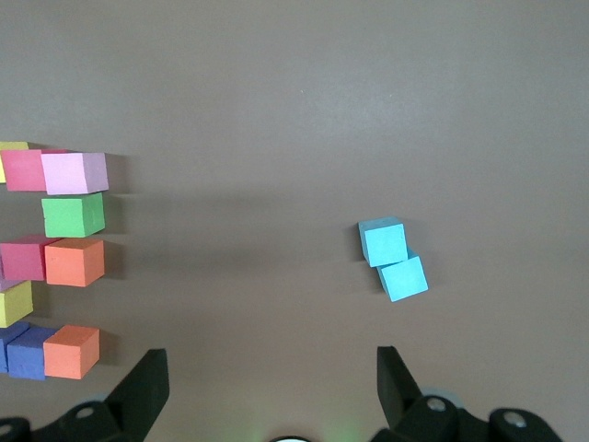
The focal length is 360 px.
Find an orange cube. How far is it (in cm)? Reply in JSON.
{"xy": [72, 350], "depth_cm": 57.3}
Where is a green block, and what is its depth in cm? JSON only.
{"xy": [72, 215], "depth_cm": 52.4}
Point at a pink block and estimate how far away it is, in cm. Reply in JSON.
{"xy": [23, 166], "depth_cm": 51.0}
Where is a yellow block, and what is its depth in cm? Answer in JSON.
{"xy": [15, 298], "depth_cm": 57.6}
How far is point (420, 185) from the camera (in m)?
0.577
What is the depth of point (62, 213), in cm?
52.3
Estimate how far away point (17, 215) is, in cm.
58.8
